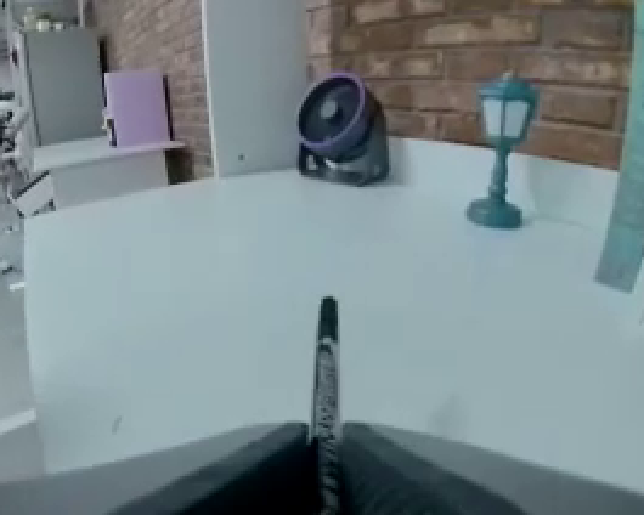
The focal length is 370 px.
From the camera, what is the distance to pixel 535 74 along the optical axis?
0.487m

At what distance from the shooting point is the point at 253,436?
0.098 meters

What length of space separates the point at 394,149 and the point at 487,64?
0.720 ft

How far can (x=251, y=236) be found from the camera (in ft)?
1.391

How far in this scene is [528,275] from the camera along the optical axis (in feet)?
1.029

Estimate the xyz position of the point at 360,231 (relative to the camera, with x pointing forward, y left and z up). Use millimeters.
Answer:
(428, -46, 30)

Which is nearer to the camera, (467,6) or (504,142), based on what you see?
(504,142)

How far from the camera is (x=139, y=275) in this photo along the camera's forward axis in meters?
0.336

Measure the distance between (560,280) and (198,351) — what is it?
31.1 centimetres

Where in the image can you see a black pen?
(329, 338)

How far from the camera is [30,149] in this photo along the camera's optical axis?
6.962ft

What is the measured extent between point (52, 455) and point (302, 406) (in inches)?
5.33

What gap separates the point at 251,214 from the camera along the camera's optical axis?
49.7 centimetres

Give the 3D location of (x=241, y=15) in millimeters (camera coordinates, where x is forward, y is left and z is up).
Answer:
(623, 158, 468)

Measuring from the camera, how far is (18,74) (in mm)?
1890

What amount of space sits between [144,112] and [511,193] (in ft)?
5.082

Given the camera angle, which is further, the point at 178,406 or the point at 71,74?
the point at 71,74

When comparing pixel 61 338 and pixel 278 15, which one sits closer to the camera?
pixel 61 338
